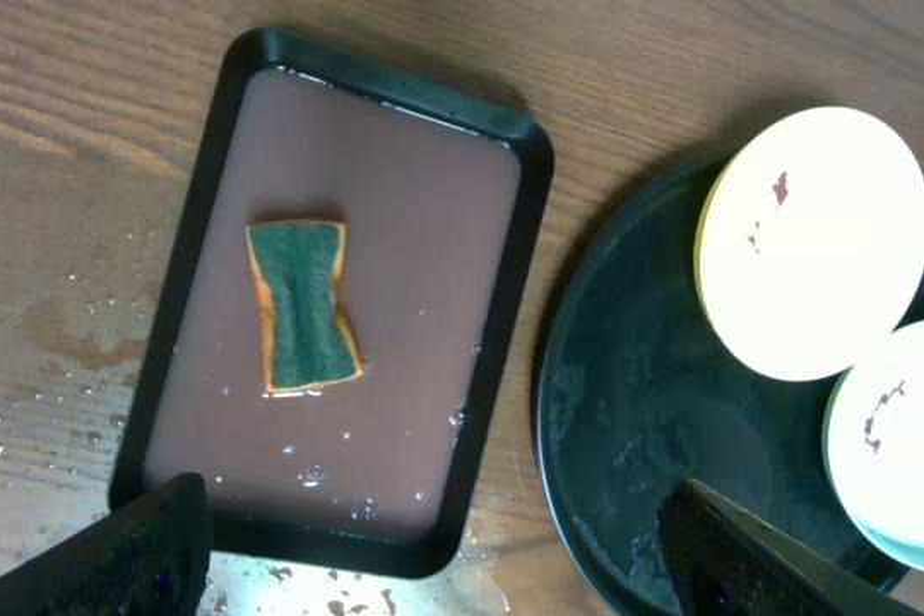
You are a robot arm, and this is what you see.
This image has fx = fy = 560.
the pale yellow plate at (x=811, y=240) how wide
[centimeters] 18.8
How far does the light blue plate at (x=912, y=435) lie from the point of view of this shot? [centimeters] 42.1
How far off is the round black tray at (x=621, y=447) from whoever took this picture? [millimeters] 377
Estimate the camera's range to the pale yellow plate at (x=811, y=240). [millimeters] 395
